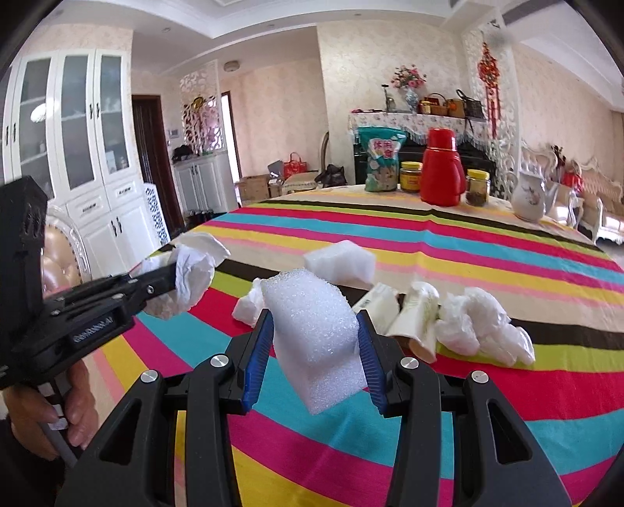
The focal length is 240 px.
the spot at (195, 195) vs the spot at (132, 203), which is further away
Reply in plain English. Between the spot at (195, 195) and the spot at (132, 203), the one lying at greater depth is the spot at (195, 195).
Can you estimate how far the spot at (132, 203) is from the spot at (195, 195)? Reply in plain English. Measured in 3D, the distance from the spot at (195, 195) to the spot at (132, 203) is 1642 millimeters.
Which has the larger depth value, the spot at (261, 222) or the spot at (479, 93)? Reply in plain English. As for the spot at (261, 222) and the spot at (479, 93), the farther away is the spot at (479, 93).
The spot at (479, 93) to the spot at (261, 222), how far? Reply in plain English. From the spot at (479, 93) to the spot at (261, 222) it is 2788 millimeters.
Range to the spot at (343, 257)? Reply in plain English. The spot at (343, 257) has a depth from the camera of 341 millimeters.
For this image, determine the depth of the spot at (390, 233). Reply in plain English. The spot at (390, 233) is at a depth of 497 millimeters.
